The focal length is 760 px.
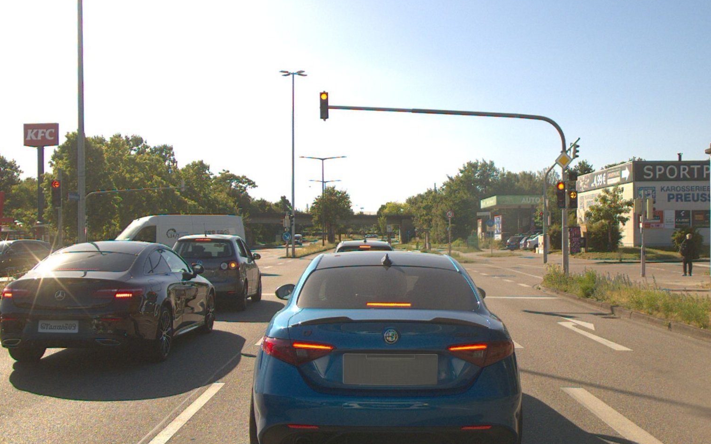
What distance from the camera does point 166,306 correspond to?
9614 millimetres

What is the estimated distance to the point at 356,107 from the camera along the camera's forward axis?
2481 cm

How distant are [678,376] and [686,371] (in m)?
0.48

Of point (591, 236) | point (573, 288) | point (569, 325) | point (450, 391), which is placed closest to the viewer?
point (450, 391)

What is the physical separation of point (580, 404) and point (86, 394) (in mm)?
4853

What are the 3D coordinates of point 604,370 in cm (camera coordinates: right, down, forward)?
(303, 172, 903)

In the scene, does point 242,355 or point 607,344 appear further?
point 607,344

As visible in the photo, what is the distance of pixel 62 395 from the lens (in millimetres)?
7625

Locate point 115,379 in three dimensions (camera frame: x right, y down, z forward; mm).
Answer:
(-2596, 1629, 8278)

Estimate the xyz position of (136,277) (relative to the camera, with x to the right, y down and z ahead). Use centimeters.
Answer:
(-257, 62, 899)

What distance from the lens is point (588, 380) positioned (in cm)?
835

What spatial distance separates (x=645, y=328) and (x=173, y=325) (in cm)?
861

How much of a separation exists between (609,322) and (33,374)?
10.4m

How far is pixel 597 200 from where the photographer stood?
177 feet

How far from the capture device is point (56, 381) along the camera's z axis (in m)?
8.25

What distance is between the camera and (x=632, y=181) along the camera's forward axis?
54.9 metres

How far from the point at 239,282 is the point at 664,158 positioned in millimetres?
46660

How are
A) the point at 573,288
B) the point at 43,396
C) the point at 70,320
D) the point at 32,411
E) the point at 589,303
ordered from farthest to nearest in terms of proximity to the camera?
the point at 573,288 → the point at 589,303 → the point at 70,320 → the point at 43,396 → the point at 32,411

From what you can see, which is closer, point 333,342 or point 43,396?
point 333,342

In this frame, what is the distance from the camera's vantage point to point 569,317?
1549cm

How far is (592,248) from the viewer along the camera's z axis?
5464cm

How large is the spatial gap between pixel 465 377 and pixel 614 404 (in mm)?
3275

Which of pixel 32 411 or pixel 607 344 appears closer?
pixel 32 411
